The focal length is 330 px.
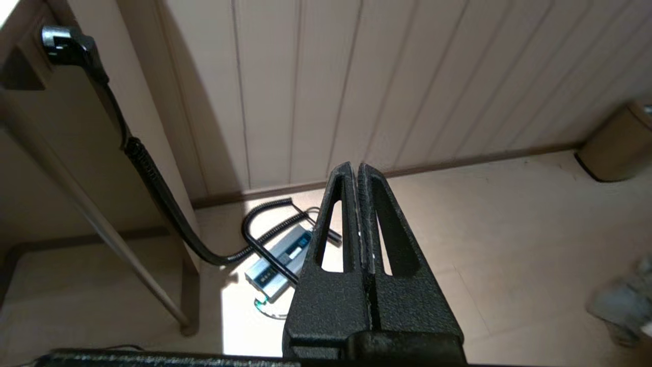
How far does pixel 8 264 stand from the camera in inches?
36.22

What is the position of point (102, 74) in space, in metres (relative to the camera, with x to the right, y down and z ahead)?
(-0.250, -0.119, 0.357)

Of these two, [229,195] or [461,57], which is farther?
[229,195]

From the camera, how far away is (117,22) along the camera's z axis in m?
0.50

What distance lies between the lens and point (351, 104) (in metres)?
0.88

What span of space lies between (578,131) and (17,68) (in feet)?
5.68

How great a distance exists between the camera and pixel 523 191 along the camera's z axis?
1.29 metres

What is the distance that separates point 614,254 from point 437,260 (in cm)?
68.5

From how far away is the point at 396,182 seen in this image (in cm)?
124.1

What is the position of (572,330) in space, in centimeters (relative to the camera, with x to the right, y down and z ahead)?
(75.4, 45.7, 101.0)

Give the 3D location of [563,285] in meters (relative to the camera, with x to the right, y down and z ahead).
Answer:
(0.784, 0.343, 1.089)

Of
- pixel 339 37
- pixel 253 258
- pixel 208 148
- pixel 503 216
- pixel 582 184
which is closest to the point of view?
pixel 339 37

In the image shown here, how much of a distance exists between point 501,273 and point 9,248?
1507mm

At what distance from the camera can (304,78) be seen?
0.77m

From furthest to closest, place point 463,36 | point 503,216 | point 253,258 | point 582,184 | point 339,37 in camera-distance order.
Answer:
point 582,184 → point 503,216 → point 253,258 → point 463,36 → point 339,37

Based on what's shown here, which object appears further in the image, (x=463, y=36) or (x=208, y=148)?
(x=208, y=148)

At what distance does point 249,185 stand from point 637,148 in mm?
1441

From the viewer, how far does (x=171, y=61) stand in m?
0.64

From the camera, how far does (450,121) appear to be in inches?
42.27

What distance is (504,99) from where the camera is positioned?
3.460 ft

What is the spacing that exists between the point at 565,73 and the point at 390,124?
576 millimetres

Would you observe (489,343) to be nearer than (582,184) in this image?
Yes

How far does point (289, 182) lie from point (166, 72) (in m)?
0.55
